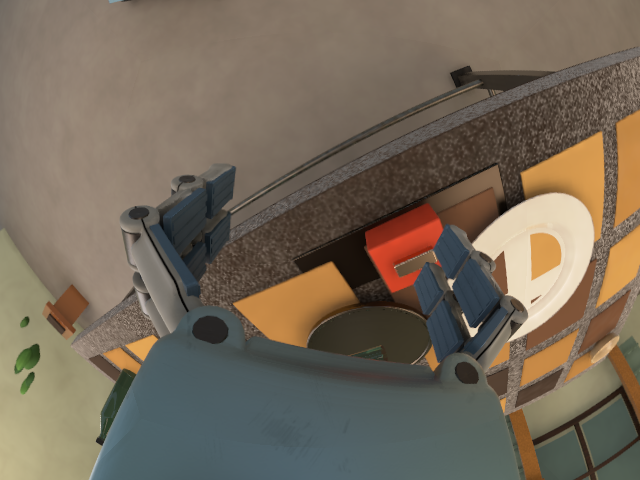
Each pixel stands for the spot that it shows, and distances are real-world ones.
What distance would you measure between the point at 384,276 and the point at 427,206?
3.07 inches

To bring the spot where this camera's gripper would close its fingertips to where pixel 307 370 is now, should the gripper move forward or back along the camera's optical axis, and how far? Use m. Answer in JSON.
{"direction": "back", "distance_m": 0.101}

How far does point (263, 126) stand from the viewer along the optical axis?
919mm

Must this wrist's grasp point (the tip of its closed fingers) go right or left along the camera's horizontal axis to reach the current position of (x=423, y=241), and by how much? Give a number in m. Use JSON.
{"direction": "right", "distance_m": 0.083}

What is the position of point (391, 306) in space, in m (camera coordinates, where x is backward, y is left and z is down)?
(-0.286, -0.081, 0.075)

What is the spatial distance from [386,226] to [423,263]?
0.050 meters

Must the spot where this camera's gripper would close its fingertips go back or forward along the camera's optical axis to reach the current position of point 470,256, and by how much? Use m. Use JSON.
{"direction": "back", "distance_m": 0.030}

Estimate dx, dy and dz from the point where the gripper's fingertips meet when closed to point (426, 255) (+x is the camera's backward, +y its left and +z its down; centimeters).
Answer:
(-7.2, -8.6, 1.9)

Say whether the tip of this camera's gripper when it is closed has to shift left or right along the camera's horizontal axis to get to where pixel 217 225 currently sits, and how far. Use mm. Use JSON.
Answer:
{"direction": "left", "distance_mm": 62}

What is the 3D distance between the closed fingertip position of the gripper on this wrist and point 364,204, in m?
0.110

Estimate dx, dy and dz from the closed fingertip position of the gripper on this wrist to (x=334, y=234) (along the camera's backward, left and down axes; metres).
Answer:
(-0.120, -0.006, 0.000)

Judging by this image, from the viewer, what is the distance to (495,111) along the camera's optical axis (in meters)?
0.187

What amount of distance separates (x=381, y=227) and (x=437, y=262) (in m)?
0.064

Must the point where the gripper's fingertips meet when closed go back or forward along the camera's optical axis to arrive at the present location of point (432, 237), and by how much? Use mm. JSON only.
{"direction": "forward", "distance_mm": 71}

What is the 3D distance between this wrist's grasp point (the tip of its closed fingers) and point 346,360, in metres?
0.099

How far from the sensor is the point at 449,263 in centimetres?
12.8

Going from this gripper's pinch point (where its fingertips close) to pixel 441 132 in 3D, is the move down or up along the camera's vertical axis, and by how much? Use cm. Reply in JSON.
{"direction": "up", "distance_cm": 9.2}

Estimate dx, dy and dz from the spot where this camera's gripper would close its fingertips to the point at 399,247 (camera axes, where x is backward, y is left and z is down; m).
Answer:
(-0.079, -0.062, 0.012)

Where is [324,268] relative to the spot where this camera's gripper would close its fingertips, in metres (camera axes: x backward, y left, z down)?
(-0.138, 0.003, 0.036)

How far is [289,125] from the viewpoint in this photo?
0.914 metres
